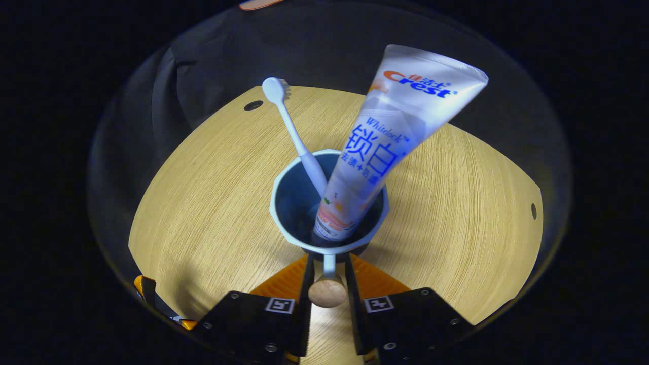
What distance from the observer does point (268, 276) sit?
6.97 inches

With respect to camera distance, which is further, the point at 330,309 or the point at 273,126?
the point at 273,126

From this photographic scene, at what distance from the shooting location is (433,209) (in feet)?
0.683

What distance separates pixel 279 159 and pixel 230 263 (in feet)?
0.696

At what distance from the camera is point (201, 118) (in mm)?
421

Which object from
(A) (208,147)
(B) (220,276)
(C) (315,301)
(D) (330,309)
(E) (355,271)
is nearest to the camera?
(C) (315,301)

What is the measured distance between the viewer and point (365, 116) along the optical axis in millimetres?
67

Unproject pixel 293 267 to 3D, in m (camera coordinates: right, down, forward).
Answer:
(-0.023, 0.069, 0.108)

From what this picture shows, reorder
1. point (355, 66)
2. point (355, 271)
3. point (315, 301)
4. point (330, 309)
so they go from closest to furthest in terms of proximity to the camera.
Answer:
point (315, 301) → point (355, 271) → point (330, 309) → point (355, 66)

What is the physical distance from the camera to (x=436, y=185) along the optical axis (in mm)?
229

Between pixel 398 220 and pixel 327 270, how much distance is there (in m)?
0.144

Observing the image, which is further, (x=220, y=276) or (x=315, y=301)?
(x=220, y=276)

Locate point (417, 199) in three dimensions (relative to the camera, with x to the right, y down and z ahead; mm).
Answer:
(140, 22, 219)

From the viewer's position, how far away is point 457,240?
0.576ft

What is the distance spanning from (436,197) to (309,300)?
0.244m

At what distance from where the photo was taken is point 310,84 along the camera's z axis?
365 millimetres

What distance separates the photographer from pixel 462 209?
20.0 centimetres

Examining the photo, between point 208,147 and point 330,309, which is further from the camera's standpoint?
point 208,147

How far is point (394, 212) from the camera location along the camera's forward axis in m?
0.214

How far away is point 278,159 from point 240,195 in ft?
0.318

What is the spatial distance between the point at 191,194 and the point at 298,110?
0.331 m

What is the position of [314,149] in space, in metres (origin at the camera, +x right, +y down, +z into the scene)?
(-0.019, -0.076, 0.283)

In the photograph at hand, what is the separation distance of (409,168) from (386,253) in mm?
162
